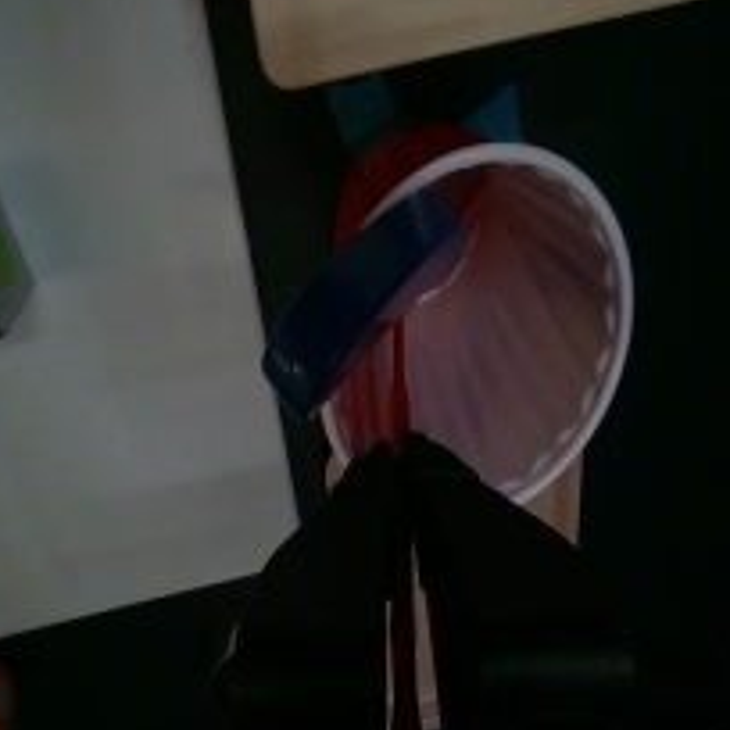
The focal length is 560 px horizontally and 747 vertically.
### ok so the spot at (595, 8) and the spot at (284, 499), which one is further away from the camera in this shot
That's the spot at (284, 499).

### distance camera the spot at (195, 670)
[centimeters] Roughly is fine.
Depth: 38 centimeters.

### I want to know how far the spot at (155, 37) is from the camera. [centimeters] Roughly is fine.
23 centimeters or so.

